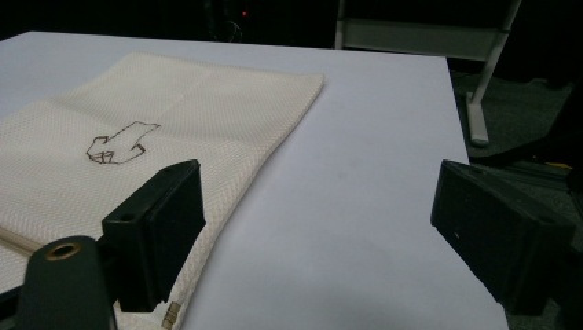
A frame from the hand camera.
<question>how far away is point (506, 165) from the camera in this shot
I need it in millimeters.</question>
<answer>Approximately 1152 mm.</answer>
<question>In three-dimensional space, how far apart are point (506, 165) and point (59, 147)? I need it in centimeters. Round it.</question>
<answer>My estimate is 137 cm.</answer>
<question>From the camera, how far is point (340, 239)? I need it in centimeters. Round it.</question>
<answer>About 20 cm.</answer>
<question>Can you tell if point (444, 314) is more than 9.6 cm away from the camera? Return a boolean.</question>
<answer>true</answer>
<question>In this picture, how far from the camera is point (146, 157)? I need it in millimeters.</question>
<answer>Maybe 274 mm.</answer>
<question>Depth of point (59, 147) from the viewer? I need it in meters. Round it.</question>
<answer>The camera is 0.29 m from point (59, 147).</answer>
